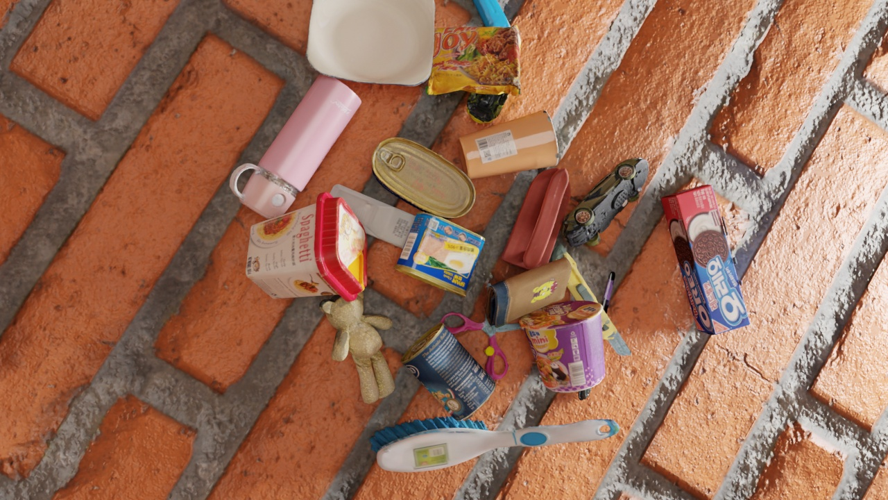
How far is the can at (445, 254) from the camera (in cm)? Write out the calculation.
Opposite edges: (405, 239), (475, 266)
Physical size ≈ 10.0 cm
Size in the image = √((475 − 405)² + (266 − 239)²) = 75 px
Focal length ≈ 640 px
Distance = focal length × physical size / size in the image = 640 × 10.0 / 75 = 85.3 cm
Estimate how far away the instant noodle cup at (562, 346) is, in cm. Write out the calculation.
Opposite edges: (563, 301), (563, 392)
Physical size ≈ 12.3 cm
Size in the image = 392 − 301 = 91 px
Distance = focal length × physical size / size in the image = 640 × 12.3 / 91 = 86.5 cm
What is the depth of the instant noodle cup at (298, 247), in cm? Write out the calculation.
Opposite edges: (247, 246), (366, 246)
Physical size ≈ 14.9 cm
Size in the image = 366 − 247 = 119 px
Distance = focal length × physical size / size in the image = 640 × 14.9 / 119 = 80.1 cm
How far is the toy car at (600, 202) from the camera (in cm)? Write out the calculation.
Opposite edges: (646, 160), (568, 244)
Physical size ≈ 16.0 cm
Size in the image = √((646 − 568)² + (244 − 160)²) = 115 px
Distance = focal length × physical size / size in the image = 640 × 16.0 / 115 = 89.0 cm
